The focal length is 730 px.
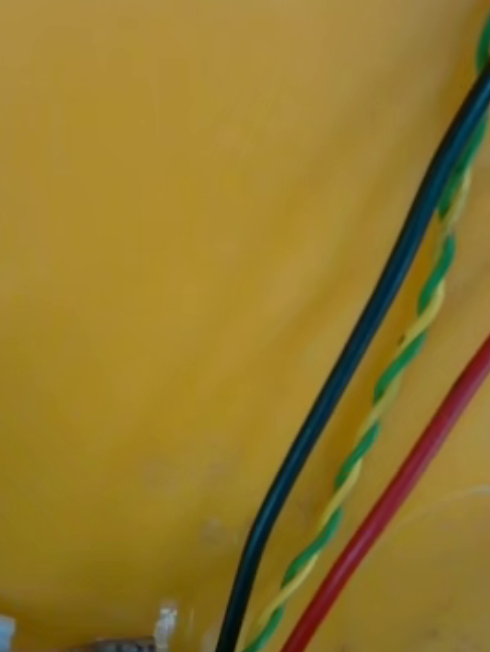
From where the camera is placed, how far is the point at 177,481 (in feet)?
0.255

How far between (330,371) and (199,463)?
0.017 meters

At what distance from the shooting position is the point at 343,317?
74 millimetres

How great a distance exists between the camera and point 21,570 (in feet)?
0.261

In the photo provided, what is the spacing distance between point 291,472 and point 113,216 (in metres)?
0.033

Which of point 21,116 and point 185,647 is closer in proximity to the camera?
point 21,116

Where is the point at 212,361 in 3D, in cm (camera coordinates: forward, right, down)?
(7.4, -0.3, 0.4)

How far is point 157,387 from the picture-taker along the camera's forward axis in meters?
0.074

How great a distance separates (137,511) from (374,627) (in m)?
0.033

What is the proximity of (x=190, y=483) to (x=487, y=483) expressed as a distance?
0.032 meters

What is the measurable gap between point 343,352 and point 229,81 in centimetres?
2.8

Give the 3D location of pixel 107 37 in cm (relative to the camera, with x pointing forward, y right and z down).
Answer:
(6.3, -1.2, -2.4)

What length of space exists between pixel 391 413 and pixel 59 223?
39mm

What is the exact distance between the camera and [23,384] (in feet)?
0.237

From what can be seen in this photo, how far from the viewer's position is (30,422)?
0.074 m

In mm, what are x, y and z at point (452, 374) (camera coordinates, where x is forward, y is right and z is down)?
(77, 21, 5)

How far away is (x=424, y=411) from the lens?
78 millimetres

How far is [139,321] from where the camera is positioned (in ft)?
0.234

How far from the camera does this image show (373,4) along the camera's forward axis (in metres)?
0.065
